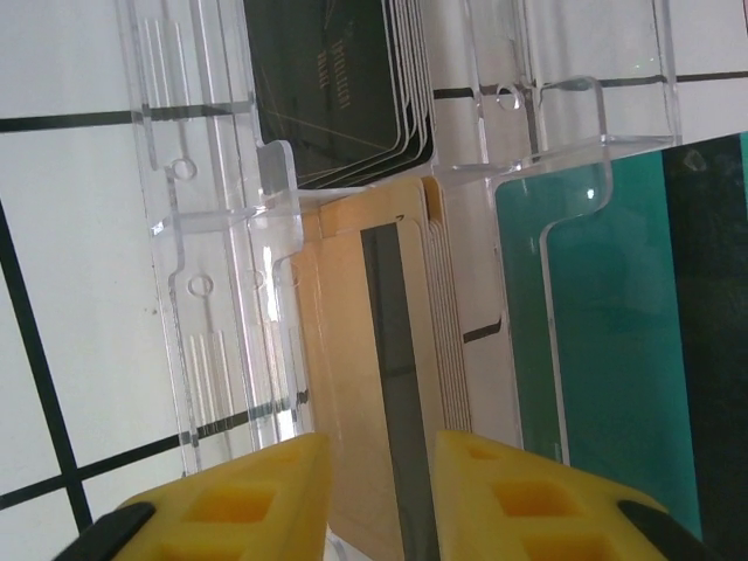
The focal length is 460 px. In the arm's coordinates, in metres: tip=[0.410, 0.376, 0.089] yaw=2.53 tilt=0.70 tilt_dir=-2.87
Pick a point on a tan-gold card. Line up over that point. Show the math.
Tan-gold card: at (351, 386)
Where the gripper would land: (326, 424)
Error right in the image ≈ 0.003 m
Error up in the image ≈ 0.011 m
Image right, in the arm's axes = (cos(yaw), sin(yaw)) = (cos(2.53), sin(2.53)) = (-0.819, 0.574)
Image up, in the arm's axes = (-sin(yaw), cos(yaw)) = (-0.574, -0.819)
Move = error right × image right + error up × image up = 0.003 × (-0.819, 0.574) + 0.011 × (-0.574, -0.819) = (-0.009, -0.007) m
Target = tip + move = (0.410, 0.376) + (-0.009, -0.007) = (0.401, 0.369) m
Length of the move = √((-0.009)² + (-0.007)²) = 0.011 m
Lined up before moving (within 0.02 m)? 0.011 < 0.02, so yes
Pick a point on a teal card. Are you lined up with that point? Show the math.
Teal card: at (620, 352)
Where the gripper would land: (326, 424)
Error right in the image ≈ 0.048 m
Error up in the image ≈ 0.019 m
Image right, in the arm's axes = (cos(yaw), sin(yaw)) = (cos(2.53), sin(2.53)) = (-0.819, 0.574)
Image up, in the arm's axes = (-sin(yaw), cos(yaw)) = (-0.574, -0.819)
Move = error right × image right + error up × image up = 0.048 × (-0.819, 0.574) + 0.019 × (-0.574, -0.819) = (-0.050, 0.012) m
Target = tip + move = (0.410, 0.376) + (-0.050, 0.012) = (0.360, 0.388) m
Length of the move = √((-0.050)² + 0.012²) = 0.051 m
Lined up (within 0.02 m)? 0.051 ≥ 0.02, so no
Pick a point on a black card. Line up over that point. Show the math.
Black card: at (333, 82)
Where the gripper would land: (326, 424)
Error right in the image ≈ -0.007 m
Error up in the image ≈ 0.079 m
Image right, in the arm's axes = (cos(yaw), sin(yaw)) = (cos(2.53), sin(2.53)) = (-0.819, 0.574)
Image up, in the arm's axes = (-sin(yaw), cos(yaw)) = (-0.574, -0.819)
Move = error right × image right + error up × image up = -0.007 × (-0.819, 0.574) + 0.079 × (-0.574, -0.819) = (-0.040, -0.069) m
Target = tip + move = (0.410, 0.376) + (-0.040, -0.069) = (0.370, 0.307) m
Length of the move = √((-0.040)² + (-0.069)²) = 0.080 m
Lined up before moving (within 0.02 m)? 0.080 ≥ 0.02, so no
